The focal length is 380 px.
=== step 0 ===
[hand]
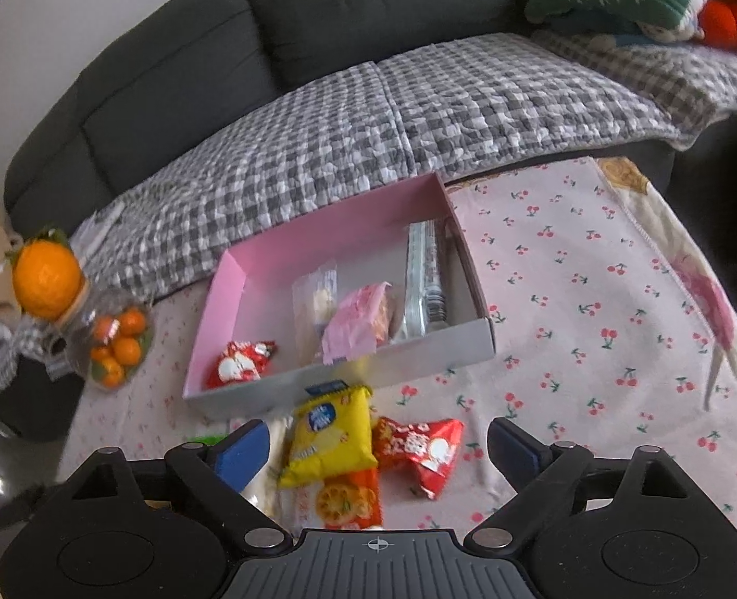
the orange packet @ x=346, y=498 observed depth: 20.0 centimeters
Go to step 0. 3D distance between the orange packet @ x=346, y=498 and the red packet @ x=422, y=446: 5.4 centimeters
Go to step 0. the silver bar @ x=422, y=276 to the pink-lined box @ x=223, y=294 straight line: 21.8 centimeters
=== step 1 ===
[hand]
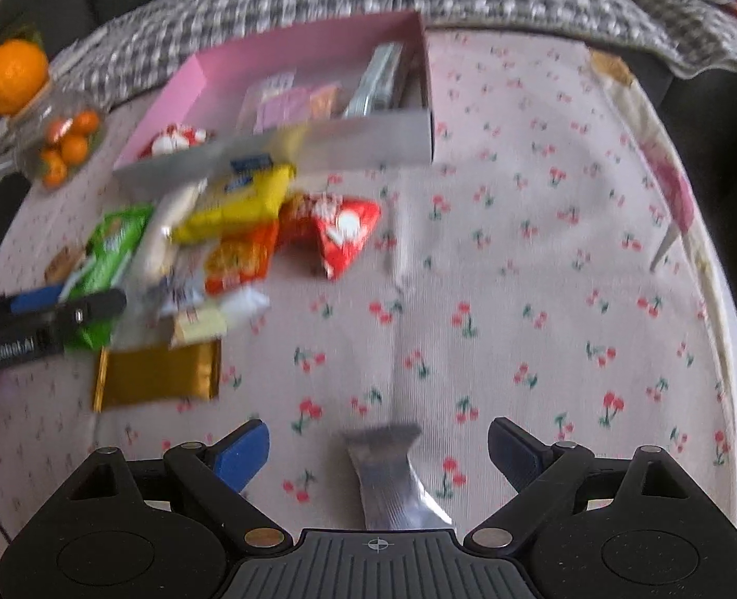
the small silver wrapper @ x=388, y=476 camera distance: 14.9 centimeters
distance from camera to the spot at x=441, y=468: 16.1 centimeters
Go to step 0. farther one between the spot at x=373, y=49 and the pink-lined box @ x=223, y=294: the spot at x=373, y=49
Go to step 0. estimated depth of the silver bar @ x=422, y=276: 29.8 centimeters
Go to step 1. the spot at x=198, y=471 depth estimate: 7.5 centimeters
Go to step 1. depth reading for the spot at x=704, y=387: 14.8 centimeters
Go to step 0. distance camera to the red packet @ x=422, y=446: 21.2 centimeters
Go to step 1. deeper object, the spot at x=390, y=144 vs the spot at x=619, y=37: the spot at x=619, y=37
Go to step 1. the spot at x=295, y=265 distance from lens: 22.6 centimeters
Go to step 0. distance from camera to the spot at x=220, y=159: 60.8 centimeters
